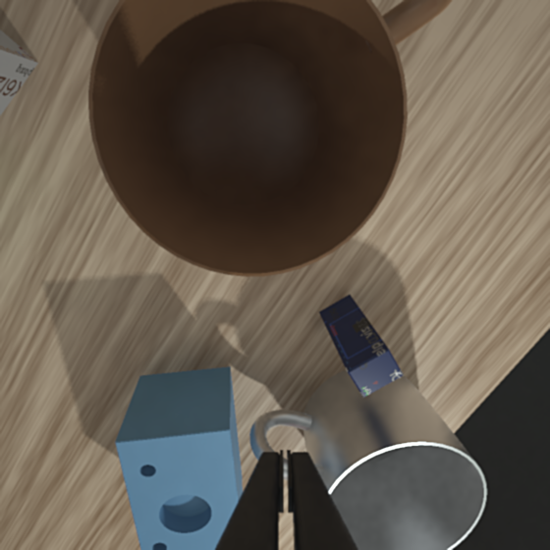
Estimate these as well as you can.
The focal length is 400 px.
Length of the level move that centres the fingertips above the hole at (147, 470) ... 3.8 in
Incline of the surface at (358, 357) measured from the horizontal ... 89°
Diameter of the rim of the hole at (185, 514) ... 1.1 in
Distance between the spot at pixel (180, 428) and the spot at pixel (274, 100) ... 7.0 in
